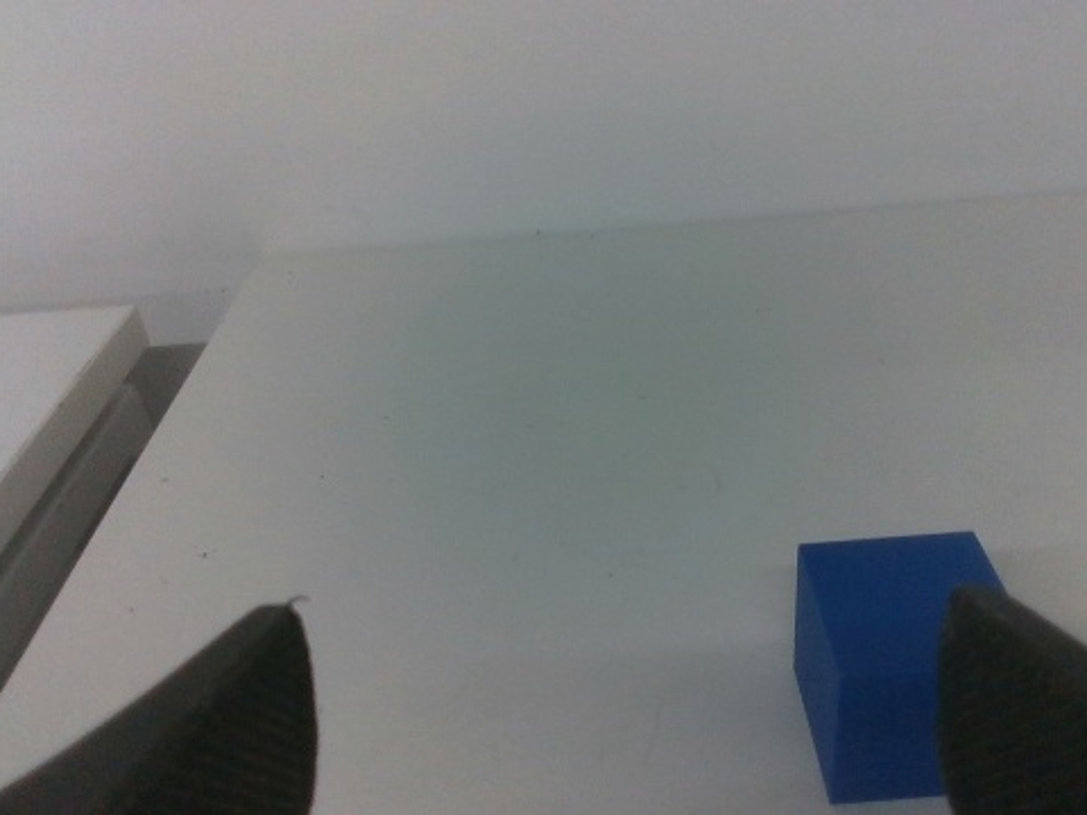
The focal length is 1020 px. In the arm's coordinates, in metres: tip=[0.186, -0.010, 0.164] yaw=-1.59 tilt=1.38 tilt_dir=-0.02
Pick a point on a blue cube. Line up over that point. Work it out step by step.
Blue cube: at (895, 659)
Spot straight below the gripper: below the picture
Error right in the picture ≈ 0.066 m
Error up in the picture ≈ 0.095 m
Picture right, in the arm's axes = (cos(yaw), sin(yaw)) = (cos(-1.59), sin(-1.59)) = (-0.019, -1.000)
Picture up, in the arm's axes = (-sin(yaw), cos(yaw)) = (1.000, -0.019)
Move = error right · picture right + error up · picture up = 0.066 · (-0.019, -1.000) + 0.095 · (1.000, -0.019) = (0.094, -0.068) m
New position = tip + move = (0.186, -0.010) + (0.094, -0.068) = (0.280, -0.078) m
Length of the move = √(0.094² + (-0.068)²) = 0.116 m
Lined up before moving (within 0.02 m)? 0.116 ≥ 0.02, so no
